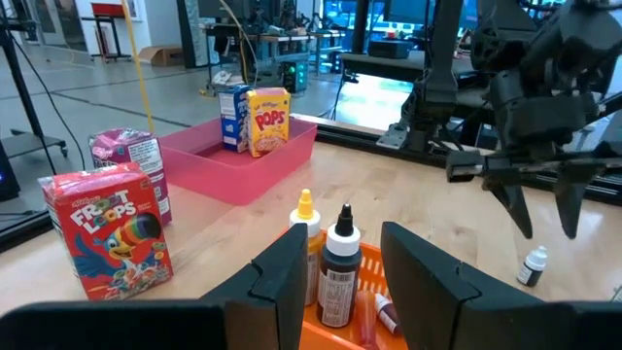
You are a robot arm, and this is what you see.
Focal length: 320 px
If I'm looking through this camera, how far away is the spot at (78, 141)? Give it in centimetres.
About 277.9 centimetres from the camera.
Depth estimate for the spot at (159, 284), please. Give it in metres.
Close to 0.321 metres.
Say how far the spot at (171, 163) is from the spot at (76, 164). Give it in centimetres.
249.8 centimetres or so.
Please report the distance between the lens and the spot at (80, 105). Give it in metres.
Roughly 3.703 metres.
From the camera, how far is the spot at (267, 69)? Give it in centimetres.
Its depth is about 482.2 centimetres.
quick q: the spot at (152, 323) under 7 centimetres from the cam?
Yep
